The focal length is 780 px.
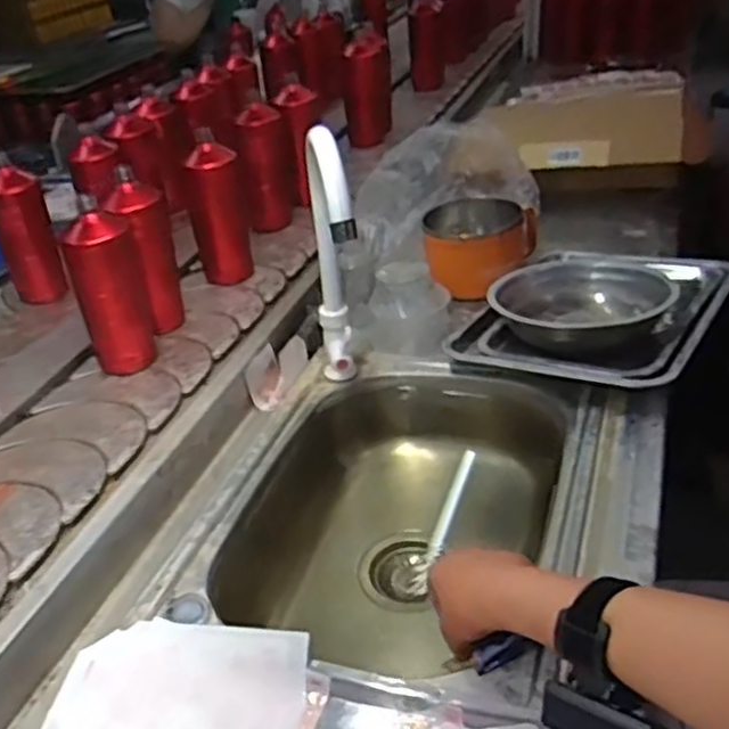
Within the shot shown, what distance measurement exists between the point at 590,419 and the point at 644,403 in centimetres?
5.6

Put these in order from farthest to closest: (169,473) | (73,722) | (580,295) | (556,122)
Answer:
(556,122) > (580,295) > (169,473) > (73,722)

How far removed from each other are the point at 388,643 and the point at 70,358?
0.55m

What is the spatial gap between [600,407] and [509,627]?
0.37m

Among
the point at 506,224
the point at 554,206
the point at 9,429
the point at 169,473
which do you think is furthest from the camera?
the point at 554,206

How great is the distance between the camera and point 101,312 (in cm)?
92.7

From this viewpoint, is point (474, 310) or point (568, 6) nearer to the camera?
point (474, 310)

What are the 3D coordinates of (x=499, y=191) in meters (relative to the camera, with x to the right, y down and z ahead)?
(0.198, -0.254, 1.188)

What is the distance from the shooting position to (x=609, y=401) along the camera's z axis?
32.95 inches

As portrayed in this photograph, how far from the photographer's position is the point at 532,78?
2.20 m

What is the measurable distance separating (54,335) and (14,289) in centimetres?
20.8

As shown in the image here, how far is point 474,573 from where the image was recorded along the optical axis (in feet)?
1.80

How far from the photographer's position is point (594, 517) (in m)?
0.69

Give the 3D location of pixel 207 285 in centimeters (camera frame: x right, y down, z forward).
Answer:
(-23.6, -11.7, 115.9)

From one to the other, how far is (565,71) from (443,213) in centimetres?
126.8

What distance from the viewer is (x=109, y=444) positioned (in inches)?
32.67

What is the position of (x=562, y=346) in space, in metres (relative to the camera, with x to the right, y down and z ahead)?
(0.231, -0.019, 0.934)

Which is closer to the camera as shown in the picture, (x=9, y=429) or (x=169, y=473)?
(x=169, y=473)

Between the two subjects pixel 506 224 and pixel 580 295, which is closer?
pixel 580 295

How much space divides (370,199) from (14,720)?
0.76 meters

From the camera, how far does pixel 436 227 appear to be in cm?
108.7

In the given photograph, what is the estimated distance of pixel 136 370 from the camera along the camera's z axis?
3.158ft

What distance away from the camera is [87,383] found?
3.117 feet
